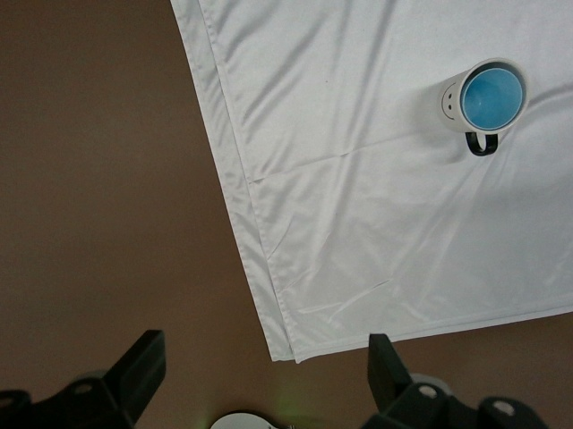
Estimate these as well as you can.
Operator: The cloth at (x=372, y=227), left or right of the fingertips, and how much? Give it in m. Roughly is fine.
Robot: Should be 0.15 metres right.
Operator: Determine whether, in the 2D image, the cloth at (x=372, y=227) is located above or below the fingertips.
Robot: In the 2D image, the cloth at (x=372, y=227) is above the fingertips.
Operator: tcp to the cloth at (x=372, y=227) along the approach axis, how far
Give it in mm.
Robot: About 420 millimetres, forward only.
